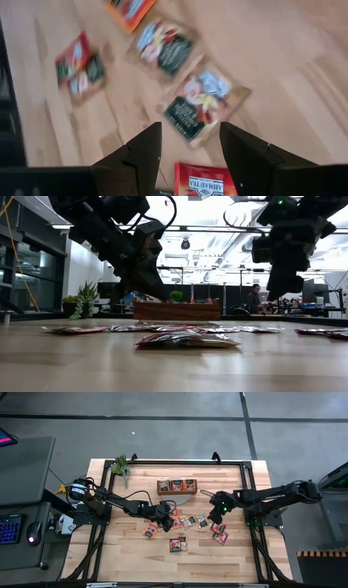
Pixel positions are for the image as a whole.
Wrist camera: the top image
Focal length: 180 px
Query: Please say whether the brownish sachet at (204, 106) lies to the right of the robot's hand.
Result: Yes.
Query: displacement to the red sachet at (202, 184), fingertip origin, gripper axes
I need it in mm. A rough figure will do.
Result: right: 12, down: 76, forward: 29
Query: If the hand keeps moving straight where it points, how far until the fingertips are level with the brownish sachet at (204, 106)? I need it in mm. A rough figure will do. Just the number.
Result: 64
